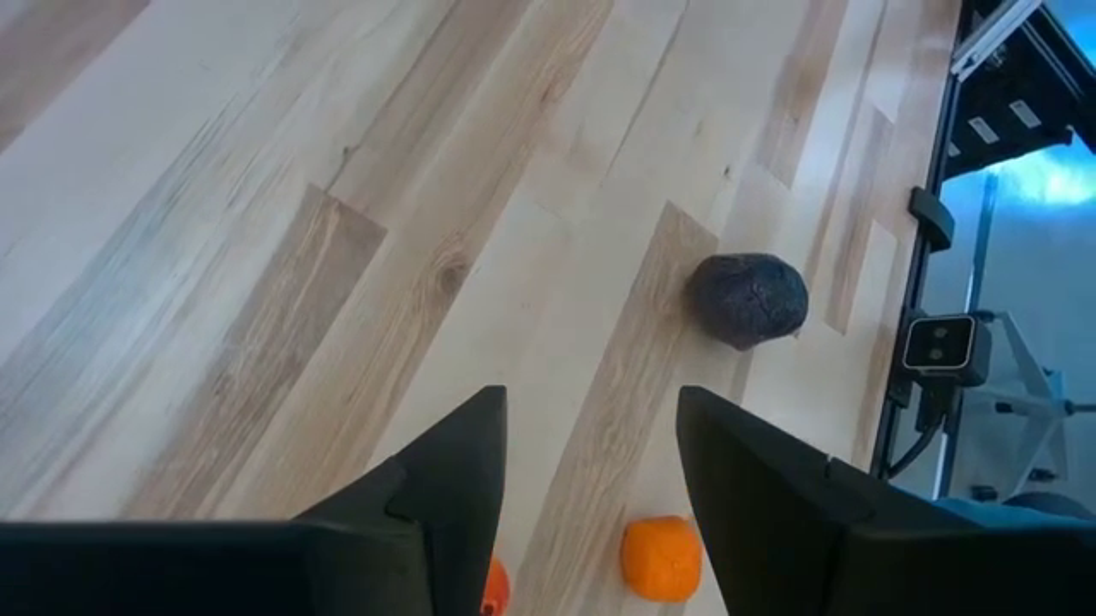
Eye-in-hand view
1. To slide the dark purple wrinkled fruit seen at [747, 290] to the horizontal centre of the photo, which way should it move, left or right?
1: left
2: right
1
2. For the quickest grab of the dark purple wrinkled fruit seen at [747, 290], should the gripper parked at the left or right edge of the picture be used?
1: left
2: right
2
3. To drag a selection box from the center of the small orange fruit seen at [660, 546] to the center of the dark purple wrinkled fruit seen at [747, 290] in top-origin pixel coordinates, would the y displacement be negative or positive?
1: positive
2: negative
2
